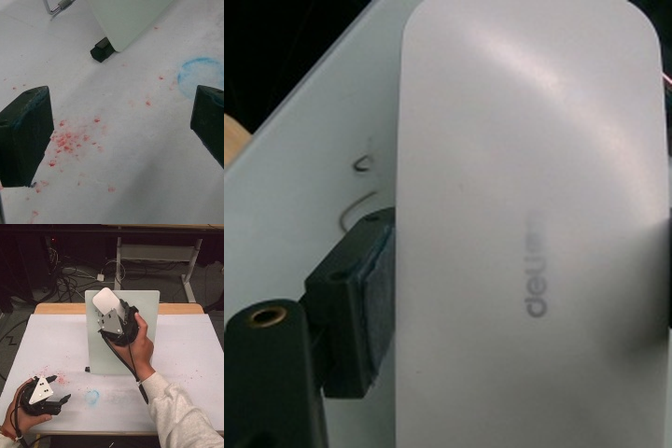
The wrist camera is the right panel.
Does the white eraser near (533,215) or the point at (296,230) sit farther from the camera?
Options: the white eraser near (533,215) | the point at (296,230)
the point at (296,230)
What's the length of the vector from the point at (296,230) to the white eraser near (533,215)?
Options: 3.6 cm | 7.1 cm
7.1 cm
Of the two, the point at (426,377) and the point at (286,56), which is closest to the camera?
Options: the point at (286,56) | the point at (426,377)
the point at (426,377)
Is the point at (398,309) at less than 7 cm from the camera?
Options: No | Yes
No
Camera-to-point at (477,309) range?
Options: 15.5 cm | 9.0 cm | 3.1 cm | 5.2 cm
9.0 cm
Let me know the depth of the point at (350,262).
Options: 7.7 cm | 5.4 cm
7.7 cm
How far into the scene is the point at (514,30), counting from the camera?
Options: 5.9 cm | 3.8 cm | 9.3 cm
9.3 cm
distance the point at (514,30) and the point at (398,309)
Options: 20.1 cm | 6.9 cm | 11.8 cm
6.9 cm
